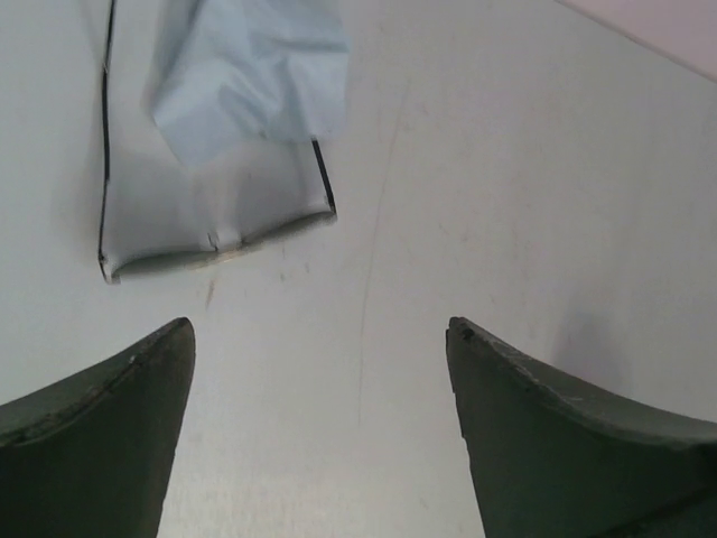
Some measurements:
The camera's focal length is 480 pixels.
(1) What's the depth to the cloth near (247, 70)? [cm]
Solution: 29.3 cm
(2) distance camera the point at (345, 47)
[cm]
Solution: 29.1 cm
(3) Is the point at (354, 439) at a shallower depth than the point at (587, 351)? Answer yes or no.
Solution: yes
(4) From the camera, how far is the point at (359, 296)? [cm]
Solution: 35.7 cm
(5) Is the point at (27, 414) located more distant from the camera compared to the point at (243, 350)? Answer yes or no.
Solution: no
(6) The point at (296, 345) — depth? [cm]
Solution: 34.2 cm
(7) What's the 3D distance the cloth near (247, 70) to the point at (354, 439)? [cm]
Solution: 27.8 cm
